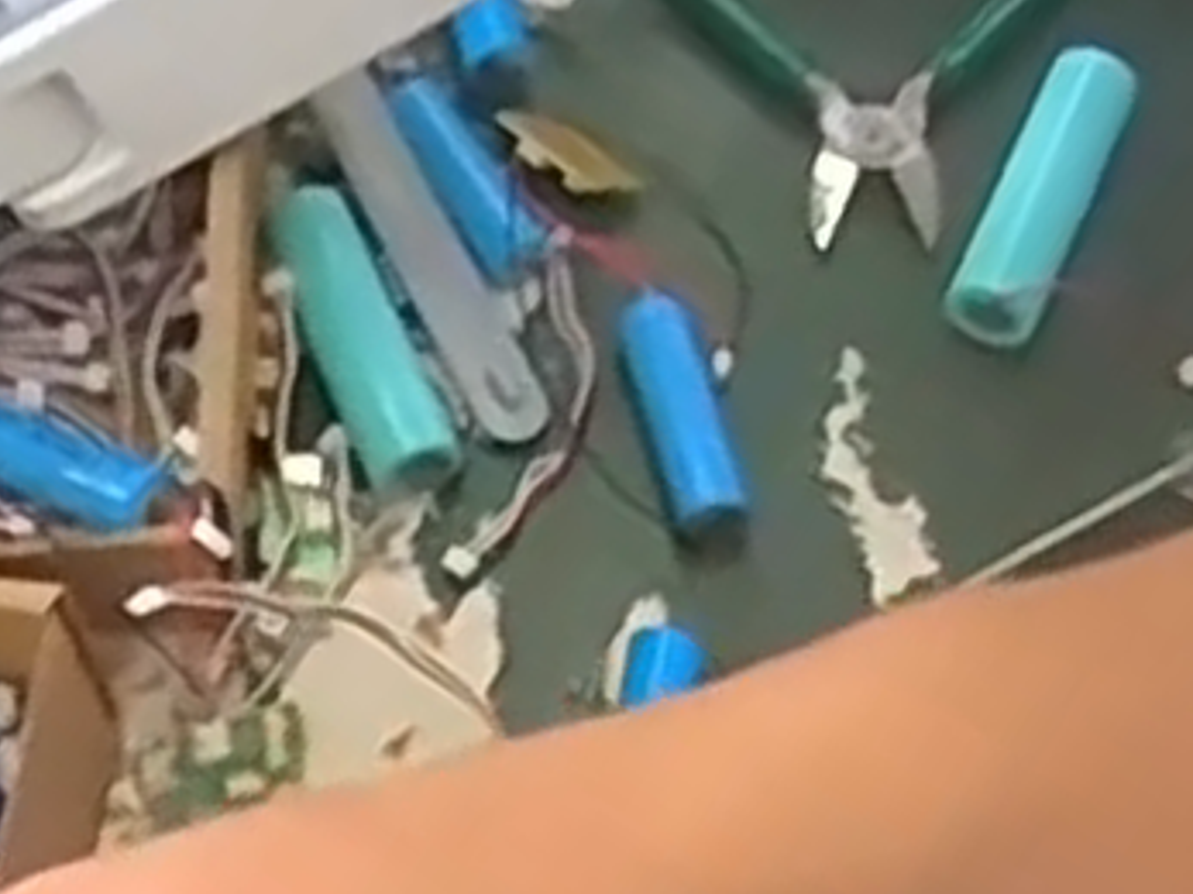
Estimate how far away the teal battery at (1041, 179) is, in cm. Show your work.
Endpoints: (1110, 49), (976, 345)
True span: about 6.7 cm
Apparent span = sqrt((1110 - 976)^2 + (345 - 49)^2) = 325 px
Focal length: about 2310 px
Distance from the camera = focal length * true span / apparent span = 2310 * 6.7 / 325 = 47.6 cm
